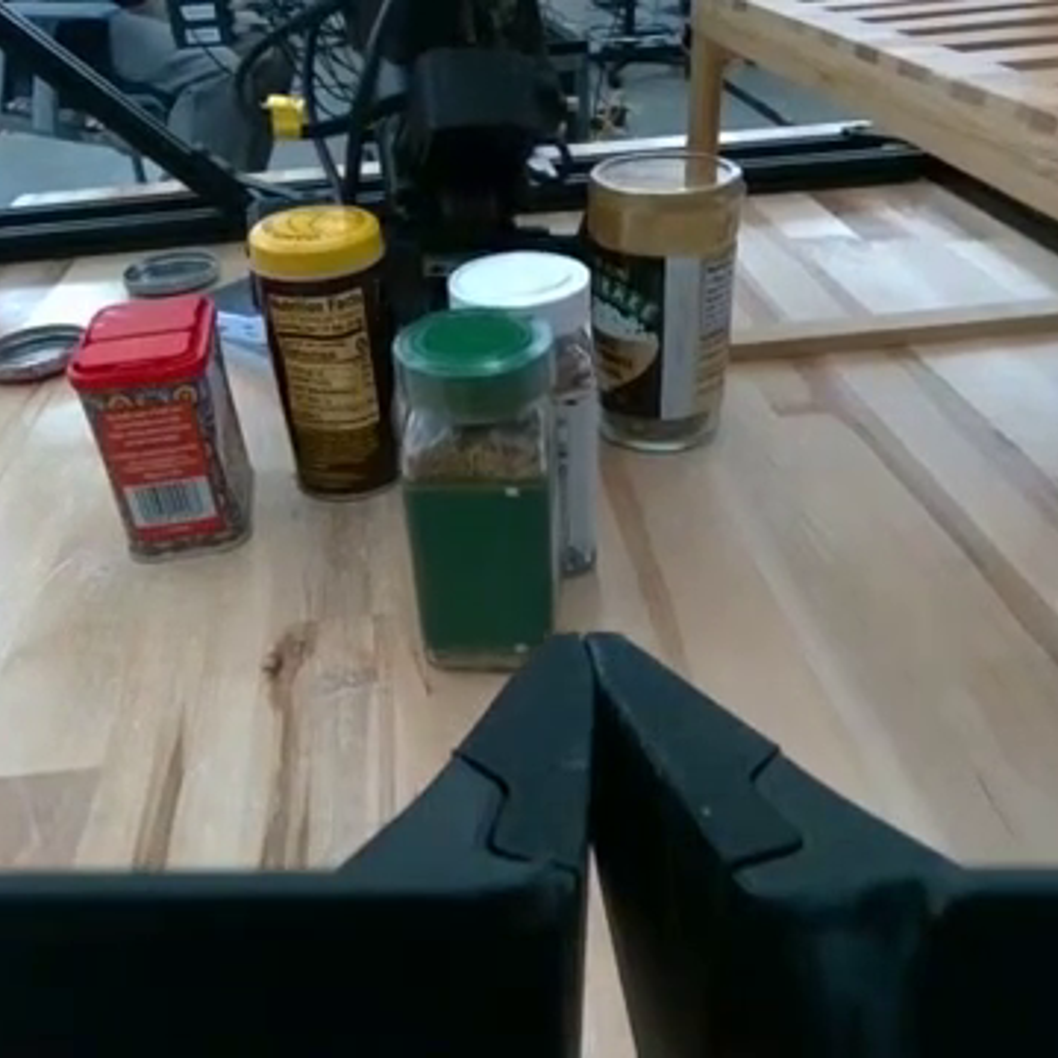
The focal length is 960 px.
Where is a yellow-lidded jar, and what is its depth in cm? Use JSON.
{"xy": [315, 245], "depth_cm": 33.6}
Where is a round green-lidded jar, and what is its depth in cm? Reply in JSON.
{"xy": [474, 351], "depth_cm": 26.7}
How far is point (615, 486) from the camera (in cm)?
38.8
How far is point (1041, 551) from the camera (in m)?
0.34
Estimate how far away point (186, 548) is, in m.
0.37
